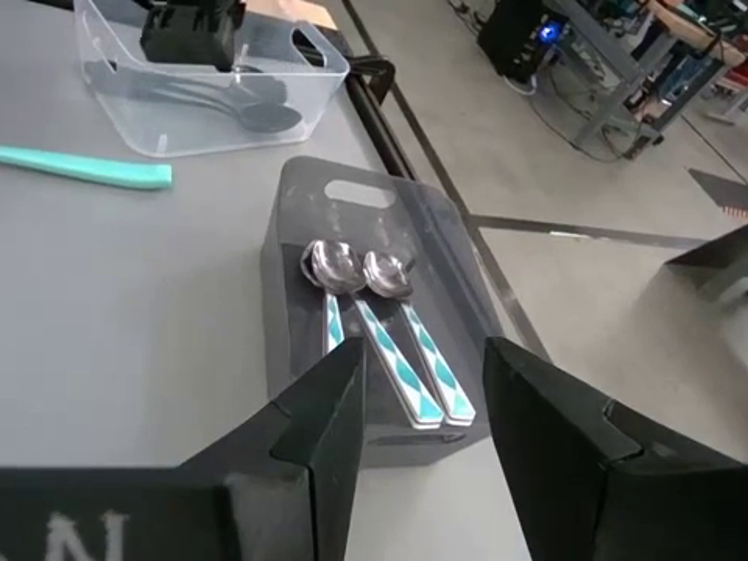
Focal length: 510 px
> Which side of the frame should the arm head for if it wants to avoid the teal-green handle at x=119, y=173: right or left?
(A) right (B) left
(A) right
> With pixel rows counted downward from the top edge, which has the larger row number, the teal-and-white handle at x=424, y=412 or the teal-green handle at x=119, y=173?
(A) the teal-and-white handle (B) the teal-green handle
(A) the teal-and-white handle
> If the teal-green handle at x=119, y=173 were slid left in the camera's view with the gripper held still, would the two get closer?
(A) yes (B) no
(B) no
